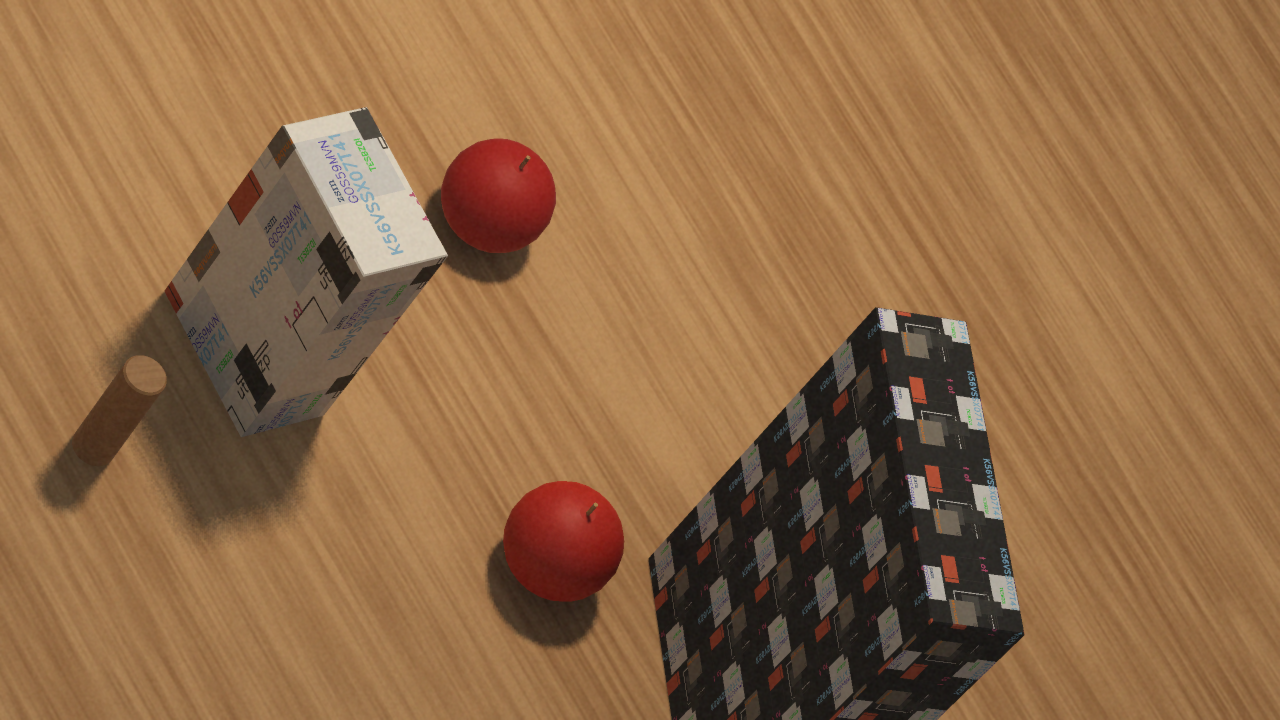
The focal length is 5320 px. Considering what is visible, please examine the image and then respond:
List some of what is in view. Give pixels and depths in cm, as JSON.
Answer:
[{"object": "cylinder", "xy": [119, 410], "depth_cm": 280.9}]

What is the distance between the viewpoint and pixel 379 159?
2.829m

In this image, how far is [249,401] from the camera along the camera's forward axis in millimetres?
2891

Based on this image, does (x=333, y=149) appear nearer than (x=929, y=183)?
Yes

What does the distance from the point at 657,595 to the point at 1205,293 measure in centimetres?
50.6

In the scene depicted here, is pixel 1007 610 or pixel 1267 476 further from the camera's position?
pixel 1267 476

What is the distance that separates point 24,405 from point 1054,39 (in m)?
0.815

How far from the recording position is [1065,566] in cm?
313.0

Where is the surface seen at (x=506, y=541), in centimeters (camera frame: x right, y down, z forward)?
(-7.3, 10.0, 291.8)

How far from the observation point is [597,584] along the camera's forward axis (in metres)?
2.914

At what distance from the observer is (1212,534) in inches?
125.88

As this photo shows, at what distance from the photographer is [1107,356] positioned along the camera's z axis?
3237 millimetres

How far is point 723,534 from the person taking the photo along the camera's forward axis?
2910mm

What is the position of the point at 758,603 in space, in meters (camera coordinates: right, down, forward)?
(0.064, 0.131, 2.863)

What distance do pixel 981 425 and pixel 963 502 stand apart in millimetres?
53

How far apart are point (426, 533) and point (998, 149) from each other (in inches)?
21.41

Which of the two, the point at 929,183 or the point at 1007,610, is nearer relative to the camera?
the point at 1007,610

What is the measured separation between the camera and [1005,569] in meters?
2.732
